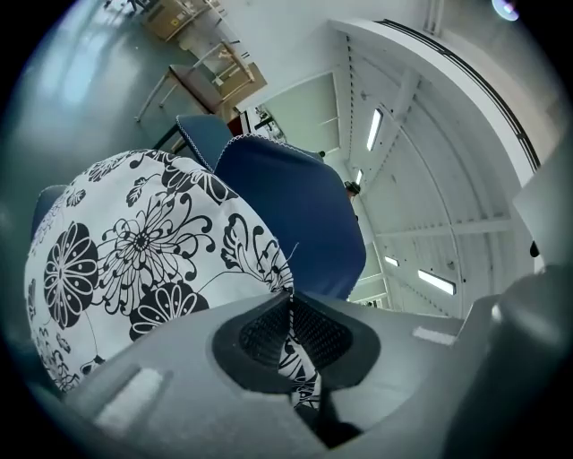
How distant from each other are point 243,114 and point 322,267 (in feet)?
4.51

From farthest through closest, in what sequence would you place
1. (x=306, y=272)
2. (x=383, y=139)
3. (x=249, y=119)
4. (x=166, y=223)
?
1. (x=383, y=139)
2. (x=249, y=119)
3. (x=306, y=272)
4. (x=166, y=223)

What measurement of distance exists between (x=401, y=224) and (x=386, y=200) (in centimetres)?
87.1

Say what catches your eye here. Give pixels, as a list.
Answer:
- cushion (143, 256)

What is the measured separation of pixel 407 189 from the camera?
225.0cm

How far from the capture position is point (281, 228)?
269mm

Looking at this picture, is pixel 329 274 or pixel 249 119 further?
pixel 249 119

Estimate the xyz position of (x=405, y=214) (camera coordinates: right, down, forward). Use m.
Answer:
(2.859, -0.309, 2.675)

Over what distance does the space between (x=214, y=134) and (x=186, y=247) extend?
2.110ft

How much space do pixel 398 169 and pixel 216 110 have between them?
3.34 meters

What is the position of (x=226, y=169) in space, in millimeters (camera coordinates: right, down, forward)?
(-127, -122, 260)

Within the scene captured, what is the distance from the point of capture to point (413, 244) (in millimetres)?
2615

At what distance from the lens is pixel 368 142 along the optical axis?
8.261 feet

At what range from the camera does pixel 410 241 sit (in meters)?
2.73

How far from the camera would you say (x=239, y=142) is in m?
0.23

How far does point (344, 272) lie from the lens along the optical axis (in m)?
0.27

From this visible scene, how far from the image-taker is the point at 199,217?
0.396 ft

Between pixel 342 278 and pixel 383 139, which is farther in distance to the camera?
pixel 383 139
